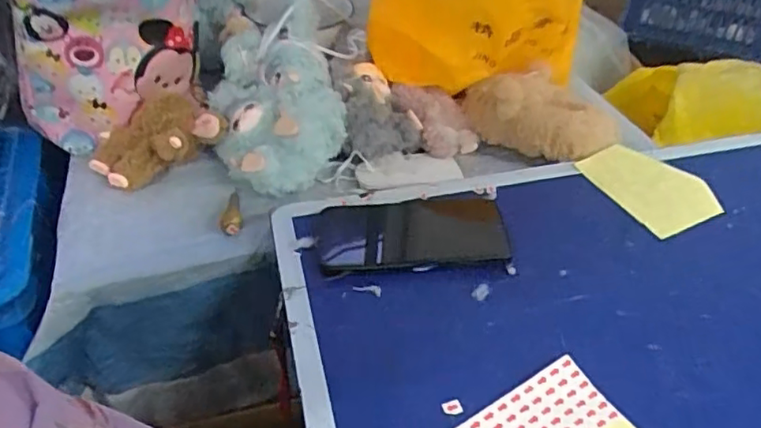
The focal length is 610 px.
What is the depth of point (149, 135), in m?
0.626
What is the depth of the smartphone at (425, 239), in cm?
55.5
